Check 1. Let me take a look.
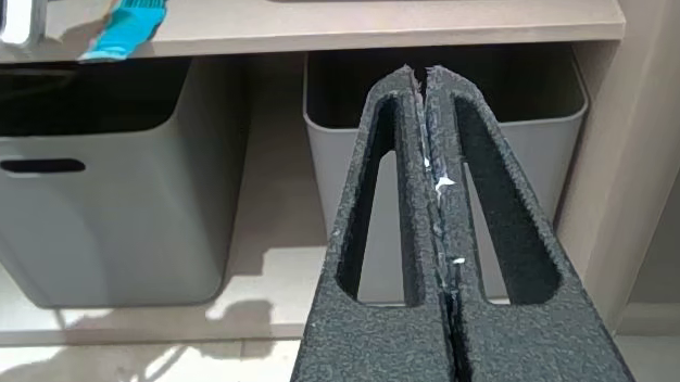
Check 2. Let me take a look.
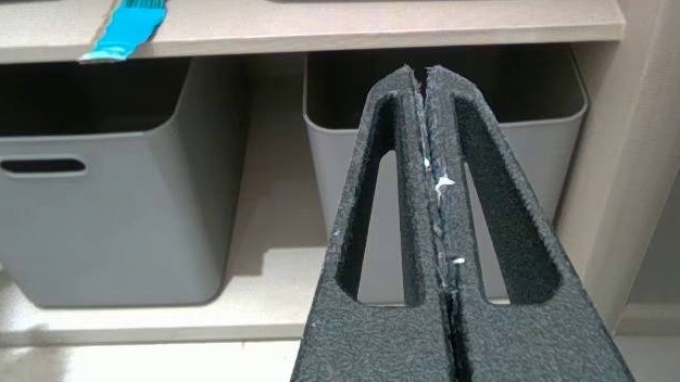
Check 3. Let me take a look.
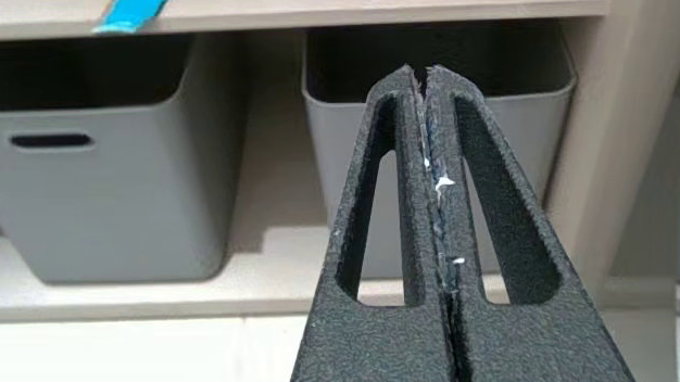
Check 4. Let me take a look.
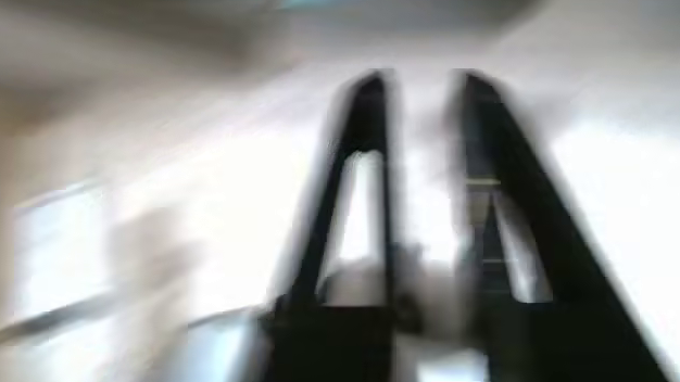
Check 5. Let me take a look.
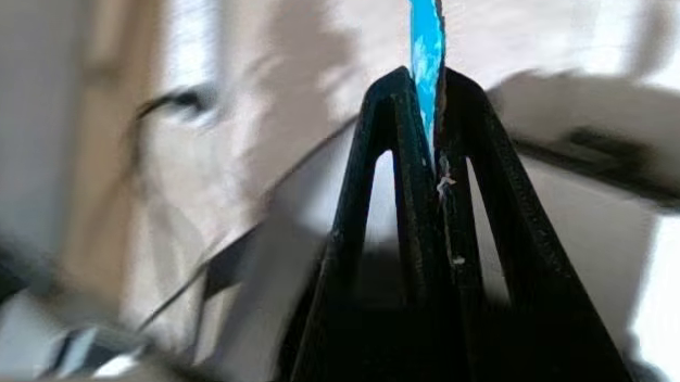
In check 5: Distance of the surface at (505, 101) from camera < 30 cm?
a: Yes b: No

b

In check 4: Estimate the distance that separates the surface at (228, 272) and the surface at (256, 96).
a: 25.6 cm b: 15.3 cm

a

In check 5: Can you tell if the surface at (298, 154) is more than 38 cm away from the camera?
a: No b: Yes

b

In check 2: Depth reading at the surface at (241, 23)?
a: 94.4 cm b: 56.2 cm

b

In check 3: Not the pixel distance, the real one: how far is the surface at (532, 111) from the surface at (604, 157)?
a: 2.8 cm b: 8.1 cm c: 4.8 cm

b

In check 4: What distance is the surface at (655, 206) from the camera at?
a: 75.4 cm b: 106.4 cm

a

